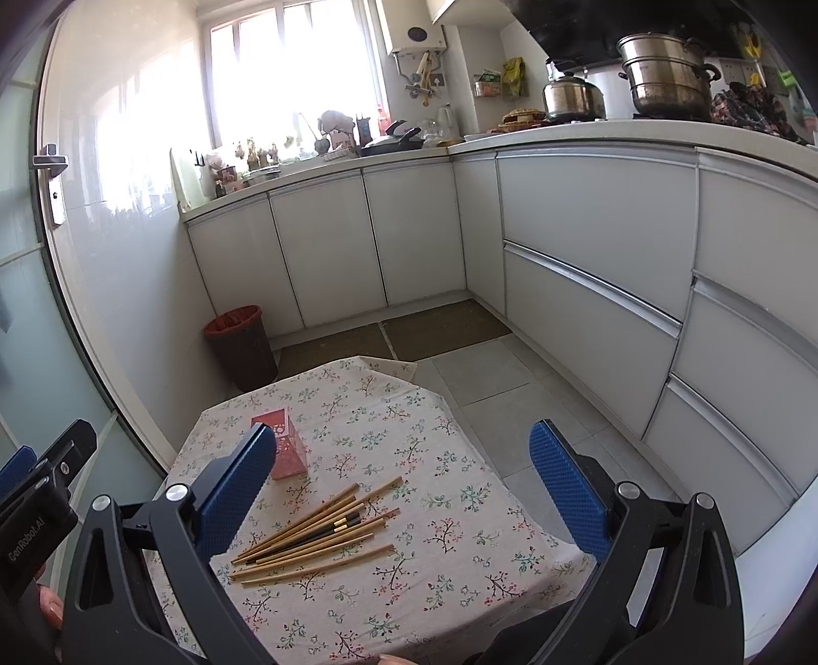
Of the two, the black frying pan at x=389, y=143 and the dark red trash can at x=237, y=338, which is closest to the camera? dark red trash can
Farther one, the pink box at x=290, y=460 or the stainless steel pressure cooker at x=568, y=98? stainless steel pressure cooker
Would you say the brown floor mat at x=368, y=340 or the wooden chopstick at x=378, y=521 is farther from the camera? brown floor mat
